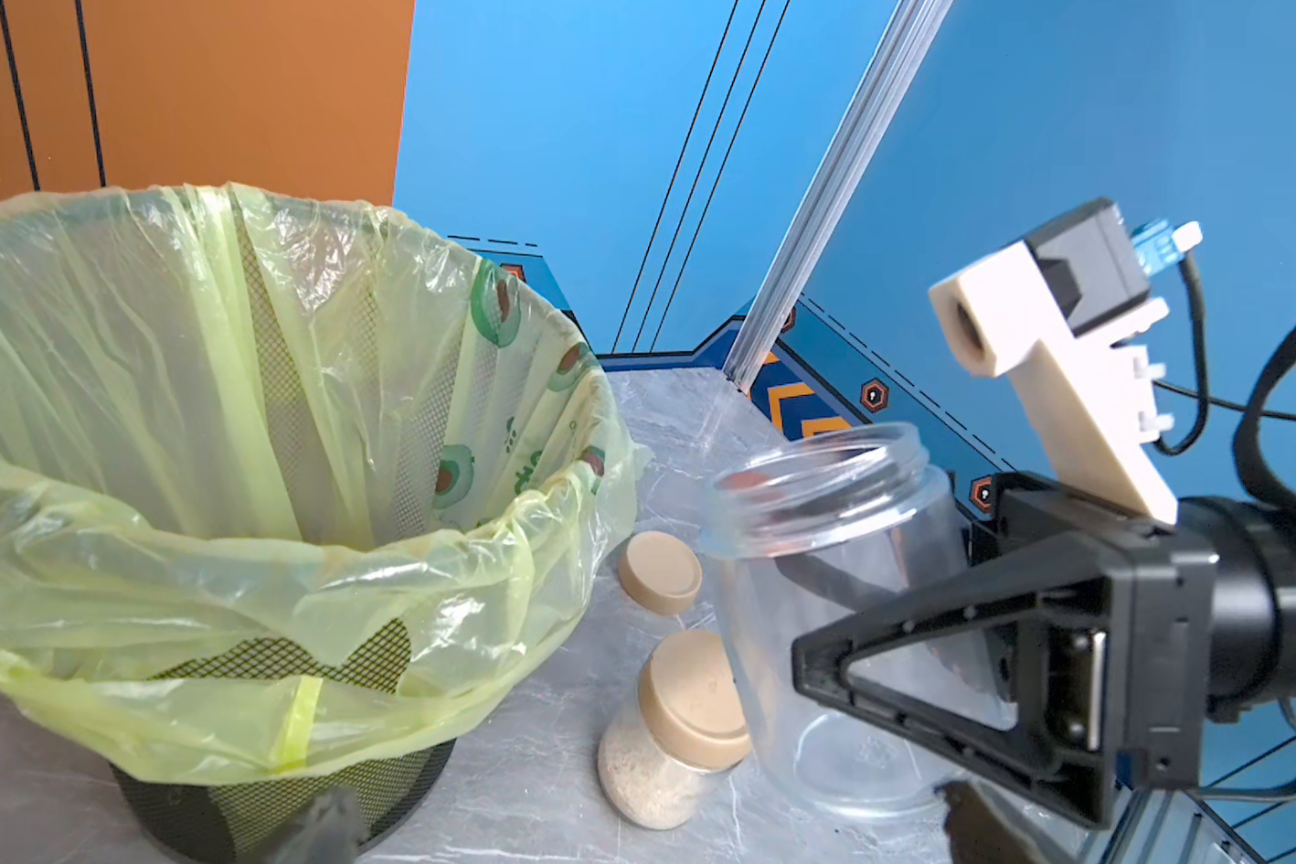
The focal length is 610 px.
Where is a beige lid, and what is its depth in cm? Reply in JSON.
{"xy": [692, 710], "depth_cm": 36.8}
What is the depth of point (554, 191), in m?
0.660
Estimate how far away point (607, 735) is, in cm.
42.1
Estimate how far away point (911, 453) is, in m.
0.191
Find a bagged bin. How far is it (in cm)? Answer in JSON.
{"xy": [223, 459], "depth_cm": 30.7}
